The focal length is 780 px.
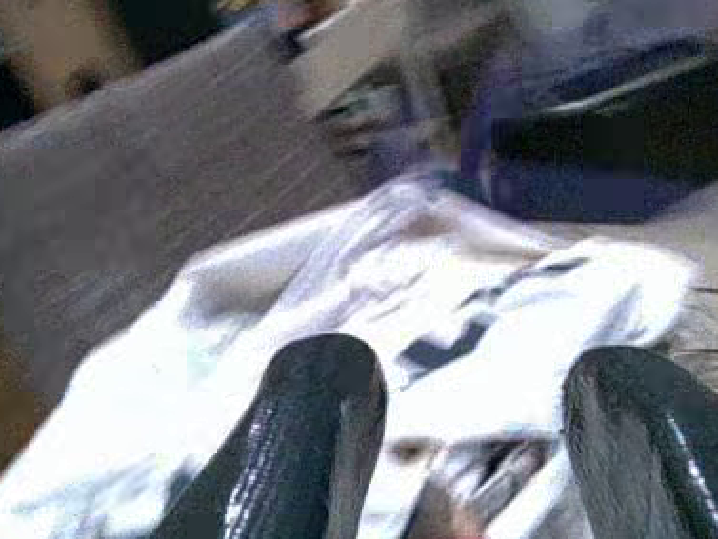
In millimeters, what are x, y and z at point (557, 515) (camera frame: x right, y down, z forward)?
(103, 129, 394)

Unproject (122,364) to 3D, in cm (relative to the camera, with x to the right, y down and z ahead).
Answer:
(-15.7, 6.4, 52.2)

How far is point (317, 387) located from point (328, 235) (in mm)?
540

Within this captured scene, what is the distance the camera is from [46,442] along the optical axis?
1.551 feet

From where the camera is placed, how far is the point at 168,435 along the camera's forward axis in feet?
1.611

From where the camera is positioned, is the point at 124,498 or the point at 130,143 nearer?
the point at 124,498

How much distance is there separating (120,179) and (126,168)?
1.3 cm

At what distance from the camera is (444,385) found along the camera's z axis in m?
0.421

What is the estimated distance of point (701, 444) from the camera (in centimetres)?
7.0

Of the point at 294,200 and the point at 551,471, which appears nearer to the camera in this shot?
the point at 551,471

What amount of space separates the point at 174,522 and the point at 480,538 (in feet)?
1.067

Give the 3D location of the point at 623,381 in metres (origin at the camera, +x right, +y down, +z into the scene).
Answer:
(0.029, 0.012, 0.084)

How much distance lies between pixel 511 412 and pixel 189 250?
0.447 m

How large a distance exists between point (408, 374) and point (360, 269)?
15.1cm

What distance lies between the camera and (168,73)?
0.778 metres

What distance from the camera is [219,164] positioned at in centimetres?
77.8

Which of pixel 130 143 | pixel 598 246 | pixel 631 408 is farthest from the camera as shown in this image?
pixel 130 143

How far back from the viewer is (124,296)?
742 mm

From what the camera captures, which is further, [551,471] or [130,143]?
[130,143]

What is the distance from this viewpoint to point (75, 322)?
72.7 cm

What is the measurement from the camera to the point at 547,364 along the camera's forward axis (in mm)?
402

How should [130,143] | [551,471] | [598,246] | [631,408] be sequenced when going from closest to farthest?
[631,408]
[551,471]
[598,246]
[130,143]

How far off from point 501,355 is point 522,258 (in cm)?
17.8
